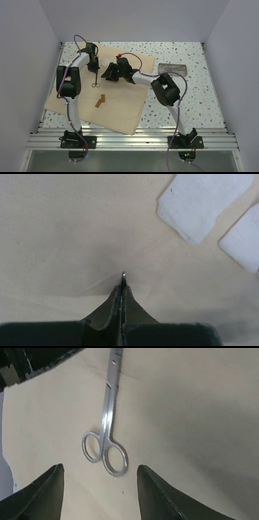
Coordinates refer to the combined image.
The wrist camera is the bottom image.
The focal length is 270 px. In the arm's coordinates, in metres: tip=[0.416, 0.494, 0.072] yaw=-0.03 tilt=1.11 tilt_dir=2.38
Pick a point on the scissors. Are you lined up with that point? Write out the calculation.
Scissors: pixel (109, 417)
Going straight down, the gripper lands at: (162, 457)
Error right in the image ≈ -0.056 m
Error up in the image ≈ 0.018 m
Image right, in the arm's axes = (cos(yaw), sin(yaw)) = (cos(-0.03), sin(-0.03)) = (1.000, -0.030)
Image up, in the arm's axes = (-sin(yaw), cos(yaw)) = (0.030, 1.000)
Move = error right × image right + error up × image up = -0.056 × (1.000, -0.030) + 0.018 × (0.030, 1.000) = (-0.055, 0.020) m
New position = tip + move = (0.416, 0.494) + (-0.055, 0.020) = (0.361, 0.514) m
Length of the move = √((-0.055)² + 0.020²) = 0.059 m
Lined up (within 0.02 m)? 0.059 ≥ 0.02, so no
